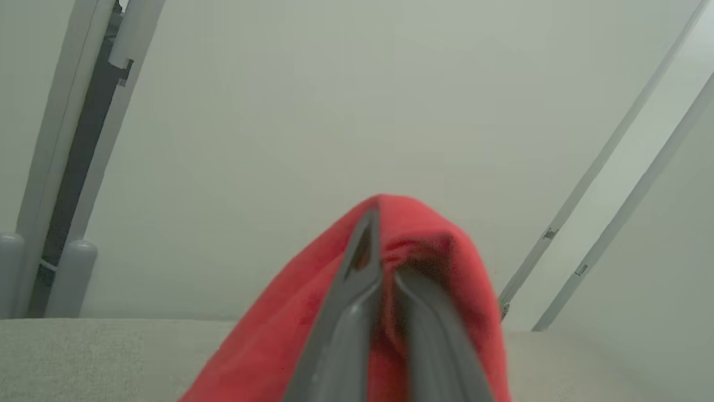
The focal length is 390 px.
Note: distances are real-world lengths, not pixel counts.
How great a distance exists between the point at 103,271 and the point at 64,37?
320mm

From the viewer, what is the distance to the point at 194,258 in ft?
2.078

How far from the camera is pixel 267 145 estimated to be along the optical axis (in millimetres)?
590

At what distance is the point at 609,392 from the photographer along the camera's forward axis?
57.3 cm

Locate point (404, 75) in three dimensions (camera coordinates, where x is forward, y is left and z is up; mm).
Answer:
(633, -79, 209)

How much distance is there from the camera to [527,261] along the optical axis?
1.116 meters

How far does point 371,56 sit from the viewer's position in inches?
23.29

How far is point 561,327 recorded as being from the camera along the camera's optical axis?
1048mm

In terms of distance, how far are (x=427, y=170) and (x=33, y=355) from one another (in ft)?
2.063

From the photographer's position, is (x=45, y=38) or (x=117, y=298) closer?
(x=45, y=38)

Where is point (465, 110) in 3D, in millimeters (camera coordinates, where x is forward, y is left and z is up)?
(726, -209, 175)

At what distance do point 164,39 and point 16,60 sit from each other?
0.482 feet

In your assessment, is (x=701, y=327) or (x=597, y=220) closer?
(x=701, y=327)

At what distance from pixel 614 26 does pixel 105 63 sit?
935mm

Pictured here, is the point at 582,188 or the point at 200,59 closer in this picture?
the point at 200,59

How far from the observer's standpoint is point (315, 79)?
57.1cm

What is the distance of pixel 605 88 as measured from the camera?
2.907 ft
